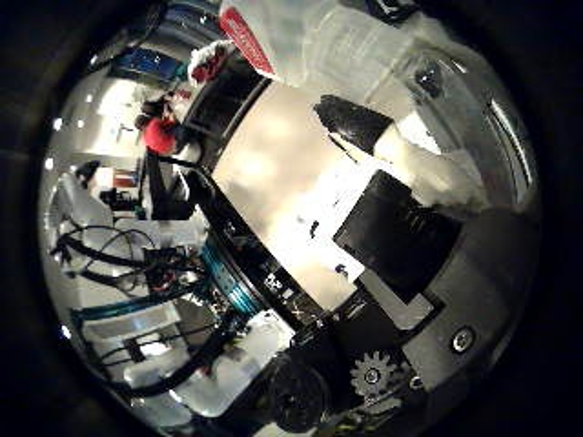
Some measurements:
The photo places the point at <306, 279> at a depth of 35.6 centimetres.
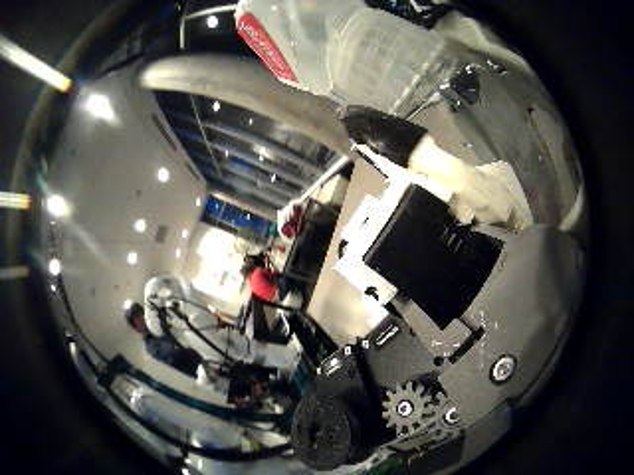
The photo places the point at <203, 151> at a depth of 385.0 centimetres.
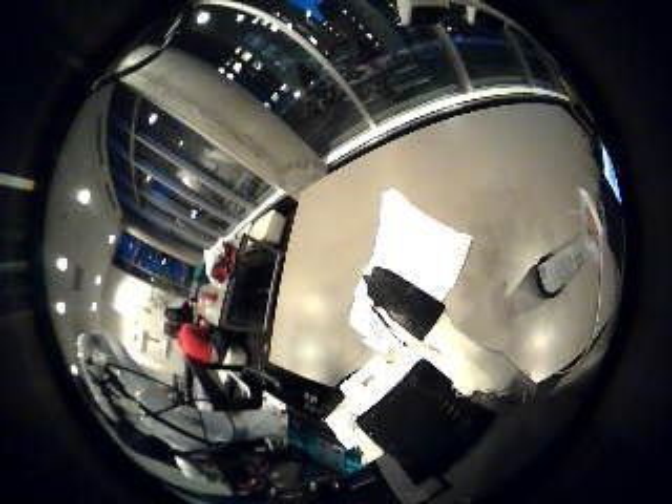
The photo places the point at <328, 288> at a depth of 52.6 centimetres.
